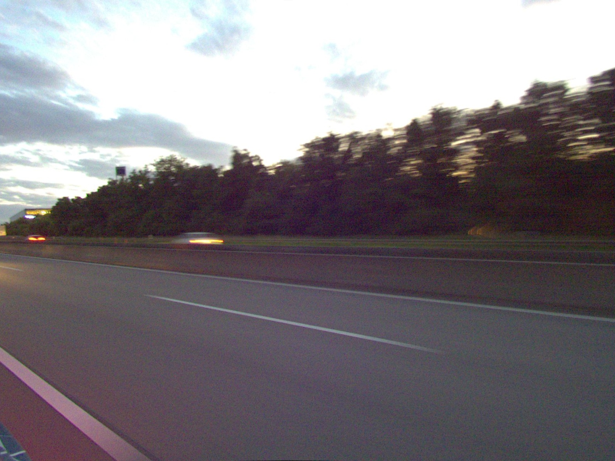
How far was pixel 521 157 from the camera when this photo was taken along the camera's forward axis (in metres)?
32.5

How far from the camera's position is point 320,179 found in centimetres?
4721

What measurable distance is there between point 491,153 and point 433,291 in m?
30.3

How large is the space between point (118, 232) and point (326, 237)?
53043 millimetres

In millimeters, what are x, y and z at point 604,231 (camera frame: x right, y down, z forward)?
(20379, 55, 27330)

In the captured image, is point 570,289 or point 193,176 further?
point 193,176

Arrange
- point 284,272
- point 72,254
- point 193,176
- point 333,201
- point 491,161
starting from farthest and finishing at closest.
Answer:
point 193,176 → point 333,201 → point 491,161 → point 72,254 → point 284,272

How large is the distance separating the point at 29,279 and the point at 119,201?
70.6 metres

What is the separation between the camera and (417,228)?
35029 mm

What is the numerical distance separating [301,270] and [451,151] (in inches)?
1195

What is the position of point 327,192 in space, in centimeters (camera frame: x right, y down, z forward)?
(230, -442, 4615)

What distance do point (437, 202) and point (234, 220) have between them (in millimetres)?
28841

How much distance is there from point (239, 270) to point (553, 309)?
917cm

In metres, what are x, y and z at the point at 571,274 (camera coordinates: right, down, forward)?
(4.98, 0.80, 7.49)

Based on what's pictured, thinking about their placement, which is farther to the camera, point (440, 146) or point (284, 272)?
point (440, 146)

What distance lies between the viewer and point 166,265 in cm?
1631

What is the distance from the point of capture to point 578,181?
31273mm

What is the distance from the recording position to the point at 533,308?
7.49 m

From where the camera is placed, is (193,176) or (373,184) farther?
(193,176)

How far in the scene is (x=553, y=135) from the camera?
100 ft

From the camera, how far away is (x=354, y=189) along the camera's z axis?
131 feet

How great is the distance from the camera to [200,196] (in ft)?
196

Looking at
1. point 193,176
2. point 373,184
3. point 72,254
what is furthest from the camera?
point 193,176
